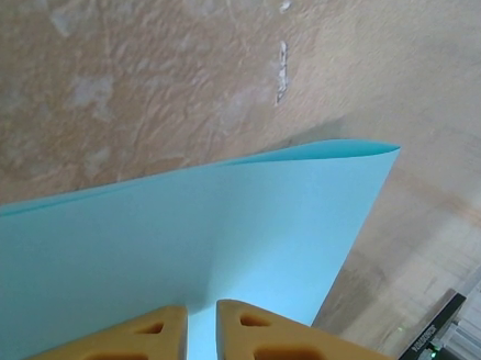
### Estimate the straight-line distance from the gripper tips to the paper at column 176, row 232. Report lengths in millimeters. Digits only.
29

